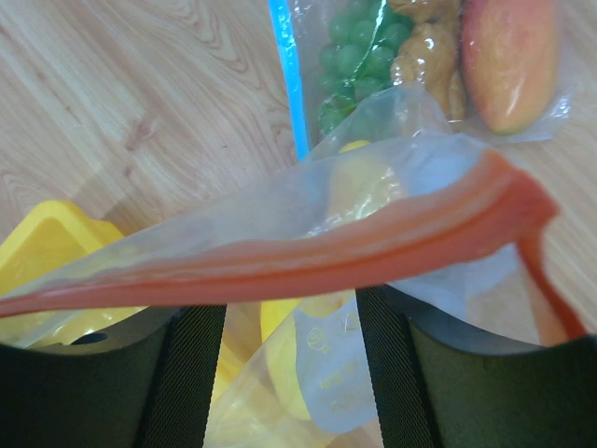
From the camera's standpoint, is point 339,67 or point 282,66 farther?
point 282,66

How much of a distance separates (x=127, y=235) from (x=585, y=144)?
352 millimetres

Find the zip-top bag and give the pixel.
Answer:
(416, 163)

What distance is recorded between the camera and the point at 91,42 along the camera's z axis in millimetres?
297

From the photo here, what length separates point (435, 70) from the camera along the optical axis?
21.9 cm

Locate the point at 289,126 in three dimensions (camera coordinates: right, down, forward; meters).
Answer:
(-0.004, -0.074, 0.278)

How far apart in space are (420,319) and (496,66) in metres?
0.190

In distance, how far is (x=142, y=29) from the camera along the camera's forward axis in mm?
291

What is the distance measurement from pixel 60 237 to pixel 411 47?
27.2 centimetres

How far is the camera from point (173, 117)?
0.289m

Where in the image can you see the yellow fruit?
[284, 369]

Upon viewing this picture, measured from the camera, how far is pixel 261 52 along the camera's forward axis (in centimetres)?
28.0

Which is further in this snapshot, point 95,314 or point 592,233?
point 95,314

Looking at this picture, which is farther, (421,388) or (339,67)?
(339,67)

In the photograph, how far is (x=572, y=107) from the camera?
252 mm

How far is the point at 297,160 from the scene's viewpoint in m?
0.278

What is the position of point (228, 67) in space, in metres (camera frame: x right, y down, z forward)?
(-0.052, -0.122, 0.283)

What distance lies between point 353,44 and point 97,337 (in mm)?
224

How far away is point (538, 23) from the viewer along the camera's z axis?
20.2cm
